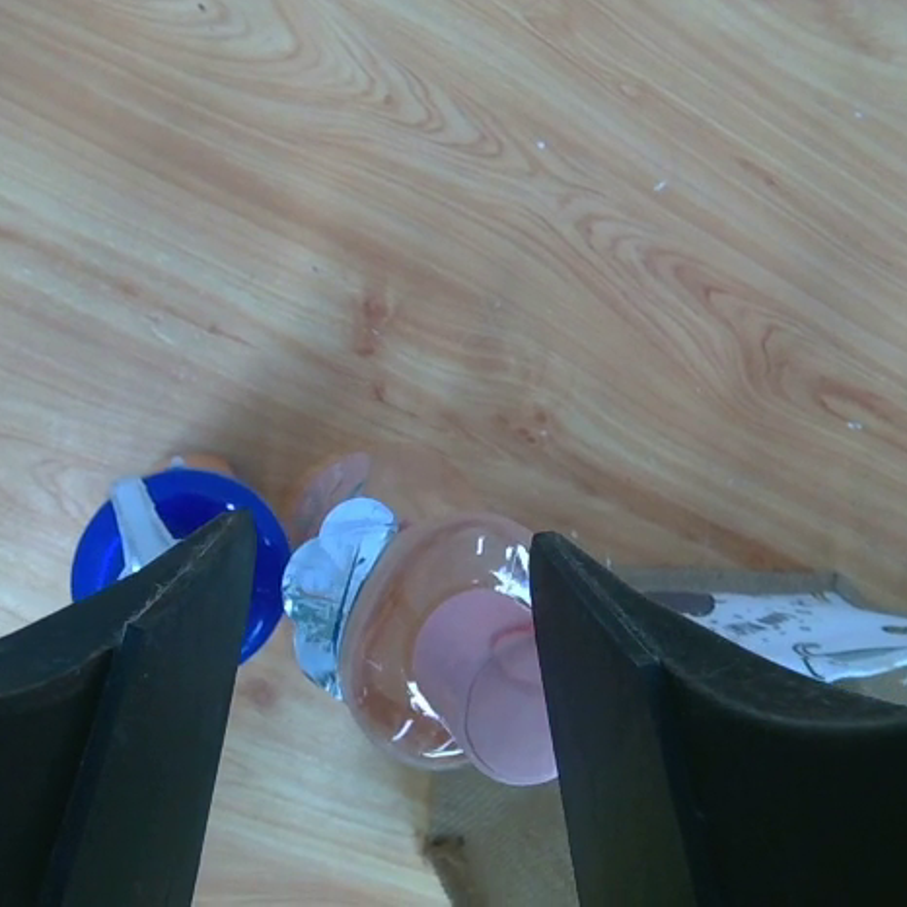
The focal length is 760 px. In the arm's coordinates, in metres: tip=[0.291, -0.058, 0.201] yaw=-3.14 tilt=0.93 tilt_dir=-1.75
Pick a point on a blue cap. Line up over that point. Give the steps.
Blue cap: at (189, 497)
Spot straight below the gripper: (291, 503)
Error right in the image ~ -0.039 m
Error up in the image ~ 0.005 m
Image right, in the arm's axes = (cos(yaw), sin(yaw)) = (cos(-3.14), sin(-3.14)) = (-1.000, -0.002)
Image up, in the arm's axes = (-sin(yaw), cos(yaw)) = (0.002, -1.000)
Move = error right * image right + error up * image up = -0.039 * (-1.000, -0.002) + 0.005 * (0.002, -1.000) = (0.039, -0.005) m
Goal = tip + move = (0.291, -0.058) + (0.039, -0.005) = (0.330, -0.063) m
Distance to move = sqrt(0.039**2 + (-0.005)**2) = 0.039 m
Already lined up (within 0.02 m)? 0.039 >= 0.02, so no
